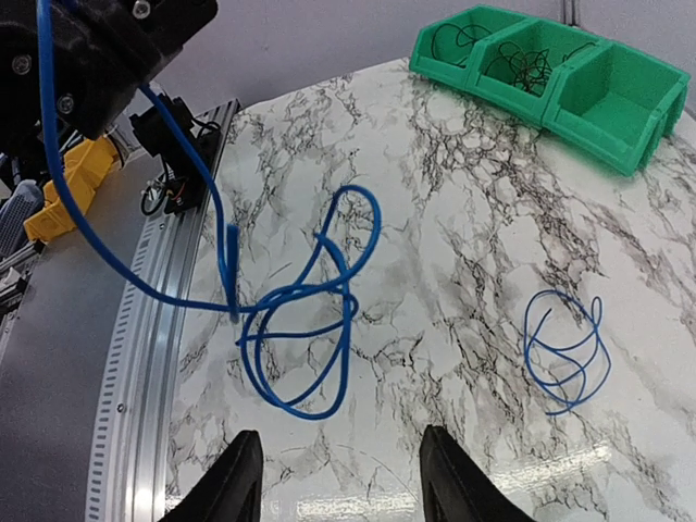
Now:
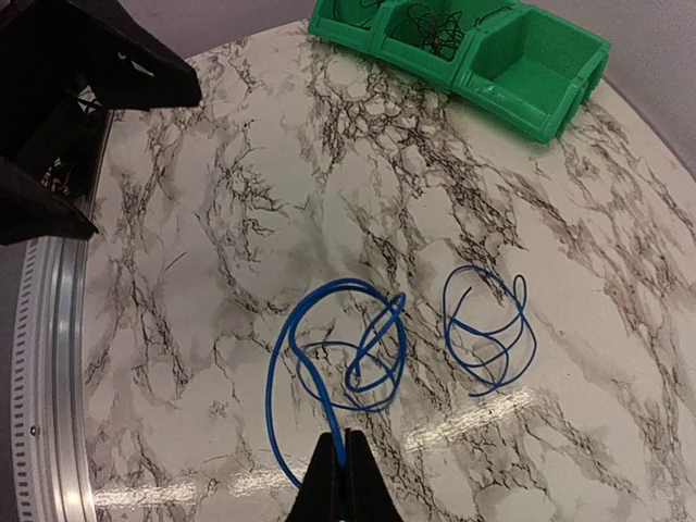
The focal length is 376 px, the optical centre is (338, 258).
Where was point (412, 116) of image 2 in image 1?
[505, 150]
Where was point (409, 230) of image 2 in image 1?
[498, 254]
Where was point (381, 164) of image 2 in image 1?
[475, 193]
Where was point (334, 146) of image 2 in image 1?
[433, 175]
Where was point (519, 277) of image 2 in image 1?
[596, 299]
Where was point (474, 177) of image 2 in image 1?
[561, 208]
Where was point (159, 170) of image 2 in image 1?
[269, 189]
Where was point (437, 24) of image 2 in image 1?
[528, 62]
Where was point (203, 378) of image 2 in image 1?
[294, 376]
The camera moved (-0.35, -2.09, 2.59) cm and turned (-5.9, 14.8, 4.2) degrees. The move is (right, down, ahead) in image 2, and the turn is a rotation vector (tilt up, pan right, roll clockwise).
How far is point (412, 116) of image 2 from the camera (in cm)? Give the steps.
Match in image 1: (505, 150)
Lens distortion: too large to triangulate
Estimated depth ≈ 38.7 cm
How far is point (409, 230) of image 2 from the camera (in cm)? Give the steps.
Match in image 1: (498, 254)
Lens distortion: too large to triangulate
Estimated depth ≈ 31.8 cm
